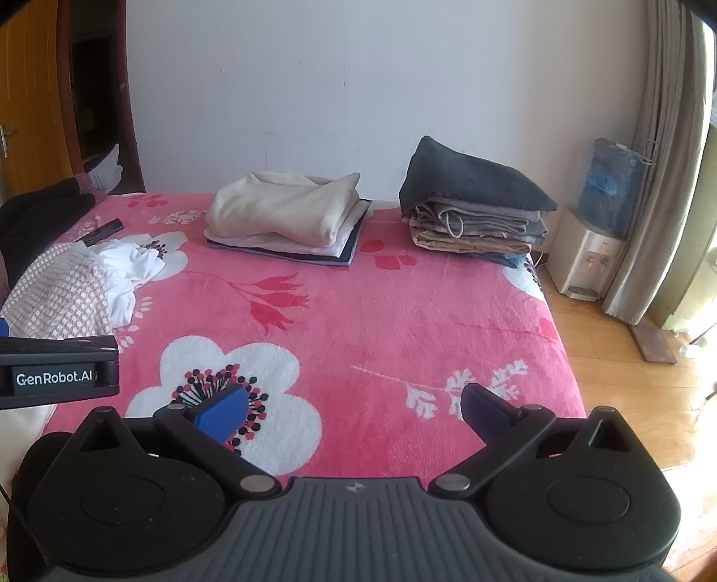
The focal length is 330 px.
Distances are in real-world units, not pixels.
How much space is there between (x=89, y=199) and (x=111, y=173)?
200 millimetres

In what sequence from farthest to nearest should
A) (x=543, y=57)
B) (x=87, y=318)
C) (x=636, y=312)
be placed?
(x=636, y=312), (x=543, y=57), (x=87, y=318)

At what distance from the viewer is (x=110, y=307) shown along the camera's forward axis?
1.367 ft

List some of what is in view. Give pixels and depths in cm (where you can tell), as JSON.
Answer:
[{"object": "white garment", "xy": [130, 269], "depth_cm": 50.1}, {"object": "knit", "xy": [58, 296]}, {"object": "water dispenser", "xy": [583, 255]}]

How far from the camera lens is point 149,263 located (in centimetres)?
52.7

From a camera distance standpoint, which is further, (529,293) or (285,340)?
(529,293)

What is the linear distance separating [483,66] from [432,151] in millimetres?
860

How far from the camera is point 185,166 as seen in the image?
4.900ft

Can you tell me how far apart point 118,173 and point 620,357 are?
7.266ft

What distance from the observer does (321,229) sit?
0.551 metres

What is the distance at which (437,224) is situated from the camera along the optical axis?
0.556 meters

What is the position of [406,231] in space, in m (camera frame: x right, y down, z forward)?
(0.106, -0.156, 0.684)

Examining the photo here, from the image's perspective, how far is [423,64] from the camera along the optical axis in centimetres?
106.4

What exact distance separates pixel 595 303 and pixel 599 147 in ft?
2.490

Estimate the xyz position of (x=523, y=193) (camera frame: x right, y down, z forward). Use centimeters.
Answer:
(30.0, -20.2, 52.2)

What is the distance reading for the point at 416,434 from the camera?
354 millimetres

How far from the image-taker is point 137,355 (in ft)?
1.341

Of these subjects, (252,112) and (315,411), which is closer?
(315,411)
